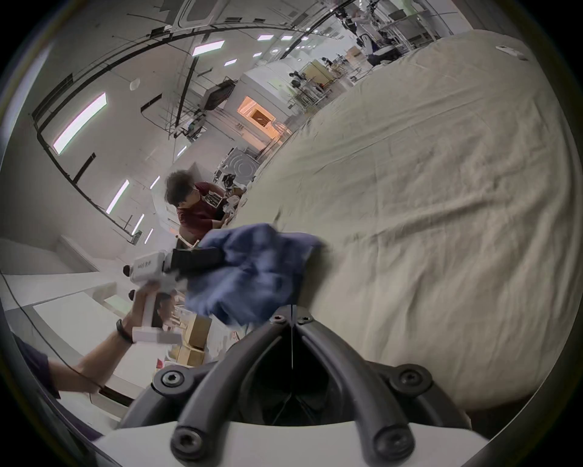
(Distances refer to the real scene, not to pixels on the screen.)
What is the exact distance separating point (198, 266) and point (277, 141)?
643.3 cm

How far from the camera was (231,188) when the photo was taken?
1.172 metres

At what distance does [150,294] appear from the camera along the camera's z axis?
244 mm

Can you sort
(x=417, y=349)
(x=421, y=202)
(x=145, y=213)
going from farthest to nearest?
(x=145, y=213), (x=421, y=202), (x=417, y=349)

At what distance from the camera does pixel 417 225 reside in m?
0.148

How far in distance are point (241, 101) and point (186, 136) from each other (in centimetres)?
284.6

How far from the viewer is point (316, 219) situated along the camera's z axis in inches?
11.78

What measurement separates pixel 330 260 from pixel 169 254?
27.1 centimetres

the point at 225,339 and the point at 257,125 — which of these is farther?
the point at 257,125

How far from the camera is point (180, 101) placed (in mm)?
3808

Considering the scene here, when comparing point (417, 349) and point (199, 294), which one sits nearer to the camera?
point (417, 349)

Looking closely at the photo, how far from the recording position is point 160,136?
5169mm

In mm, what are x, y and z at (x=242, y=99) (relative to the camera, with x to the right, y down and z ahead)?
(-2128, -5746, 5744)

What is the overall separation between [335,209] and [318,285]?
0.125 metres

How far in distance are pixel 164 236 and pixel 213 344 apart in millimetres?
6644

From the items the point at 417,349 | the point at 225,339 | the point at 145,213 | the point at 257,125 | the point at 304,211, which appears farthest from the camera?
the point at 257,125

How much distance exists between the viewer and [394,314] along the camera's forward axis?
0.411ft

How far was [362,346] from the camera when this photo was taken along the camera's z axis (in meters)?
0.130

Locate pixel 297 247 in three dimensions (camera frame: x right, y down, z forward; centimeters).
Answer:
(0.8, 2.0, 24.8)

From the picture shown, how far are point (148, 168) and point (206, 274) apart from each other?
7.995 metres

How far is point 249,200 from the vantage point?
87.9 centimetres

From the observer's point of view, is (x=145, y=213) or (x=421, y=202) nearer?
(x=421, y=202)

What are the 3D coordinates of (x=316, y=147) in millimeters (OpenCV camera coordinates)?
(79, -275, 507)
